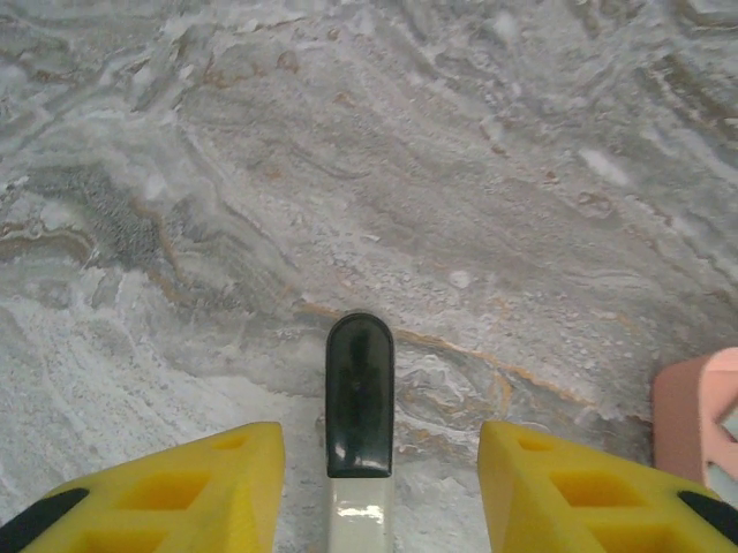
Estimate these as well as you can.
**Question:** What's the depth to the tray seen at column 692, row 416?
**Answer:** around 0.203 m

**Question:** Which one is more distant from the lens: point column 546, row 529 or point column 462, row 58?
**Answer:** point column 462, row 58

**Question:** Estimate depth: point column 187, row 409.
**Answer:** around 0.226 m

**Question:** Can you tell me which is farther away, point column 429, row 190 or point column 227, row 483?
**Answer:** point column 429, row 190

